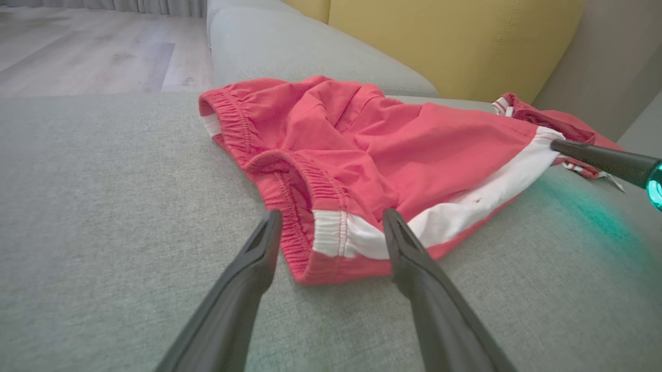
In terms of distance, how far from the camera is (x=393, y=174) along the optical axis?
0.200 metres

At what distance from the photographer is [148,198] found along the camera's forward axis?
159 mm

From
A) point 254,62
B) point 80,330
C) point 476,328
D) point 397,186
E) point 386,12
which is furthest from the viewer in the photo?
point 386,12

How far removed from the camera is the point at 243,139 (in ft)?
0.575

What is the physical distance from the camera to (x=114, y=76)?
3.959 ft

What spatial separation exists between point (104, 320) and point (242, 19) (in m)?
1.109

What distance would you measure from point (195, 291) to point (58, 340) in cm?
5.5

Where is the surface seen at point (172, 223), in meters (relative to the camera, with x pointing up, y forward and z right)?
(-0.016, 0.148, -0.093)

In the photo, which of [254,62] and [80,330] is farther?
[254,62]

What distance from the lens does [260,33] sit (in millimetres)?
733

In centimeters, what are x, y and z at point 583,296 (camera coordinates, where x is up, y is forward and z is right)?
(-7.1, 16.9, 17.7)

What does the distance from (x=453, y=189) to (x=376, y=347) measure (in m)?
0.124

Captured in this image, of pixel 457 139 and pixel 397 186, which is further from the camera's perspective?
pixel 457 139

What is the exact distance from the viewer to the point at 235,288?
2.73 inches

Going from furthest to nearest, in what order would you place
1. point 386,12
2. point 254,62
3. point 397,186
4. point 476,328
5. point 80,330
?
point 386,12, point 254,62, point 397,186, point 80,330, point 476,328

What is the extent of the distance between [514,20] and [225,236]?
0.800m

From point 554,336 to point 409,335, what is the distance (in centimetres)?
9.5

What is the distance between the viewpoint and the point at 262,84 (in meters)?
0.218

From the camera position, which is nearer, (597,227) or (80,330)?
(80,330)

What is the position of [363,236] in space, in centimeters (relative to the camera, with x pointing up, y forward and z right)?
(-1.9, 11.9, 1.6)

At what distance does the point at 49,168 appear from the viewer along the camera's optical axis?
0.542 ft

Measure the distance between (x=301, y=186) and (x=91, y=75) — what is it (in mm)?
1641

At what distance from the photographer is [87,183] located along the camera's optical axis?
160mm
